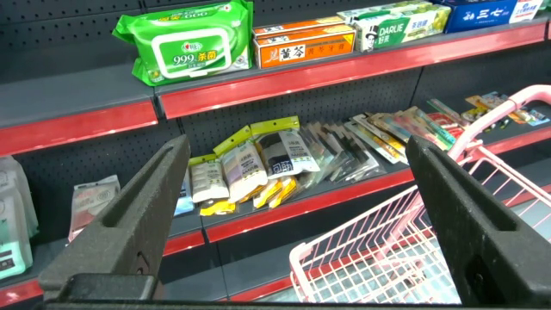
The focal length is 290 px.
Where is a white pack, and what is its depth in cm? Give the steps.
Location: (209, 189)
Edge pixels: (191, 180), (222, 175)
Span in pixels = √((222 − 191)² + (180 − 175)²) = 31 px
True span ≈ 8.6 cm
Depth = focal length × true span / span in pixels = 290 × 8.6 / 31 = 80.5 cm
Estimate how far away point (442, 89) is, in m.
1.104
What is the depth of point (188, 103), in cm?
47.7
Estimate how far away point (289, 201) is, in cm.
79.1
